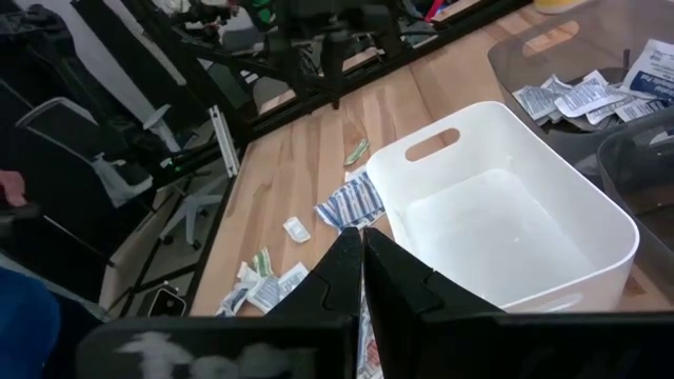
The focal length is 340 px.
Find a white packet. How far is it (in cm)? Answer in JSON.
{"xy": [649, 78], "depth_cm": 29.9}
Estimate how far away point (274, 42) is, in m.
0.35
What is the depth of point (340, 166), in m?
0.51
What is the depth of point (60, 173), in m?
2.48
